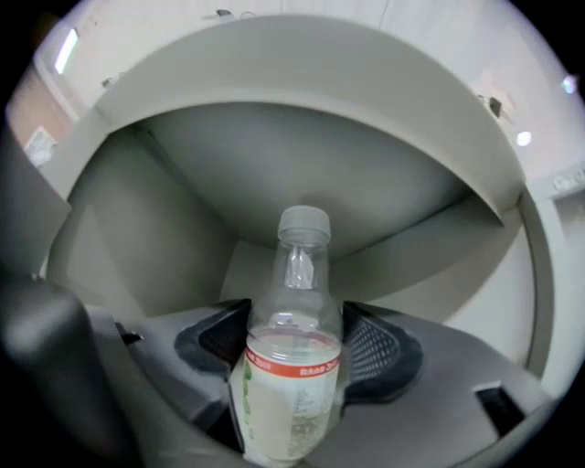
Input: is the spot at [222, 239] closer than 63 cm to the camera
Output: yes
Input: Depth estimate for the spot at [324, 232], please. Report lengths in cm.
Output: approx. 9.1 cm
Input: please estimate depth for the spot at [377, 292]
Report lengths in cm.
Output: approx. 15.6 cm
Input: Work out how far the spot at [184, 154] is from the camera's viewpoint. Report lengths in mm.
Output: approx. 97 mm
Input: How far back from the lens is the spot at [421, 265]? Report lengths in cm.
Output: approx. 9.9 cm
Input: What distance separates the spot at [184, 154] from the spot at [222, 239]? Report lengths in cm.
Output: approx. 23.3 cm
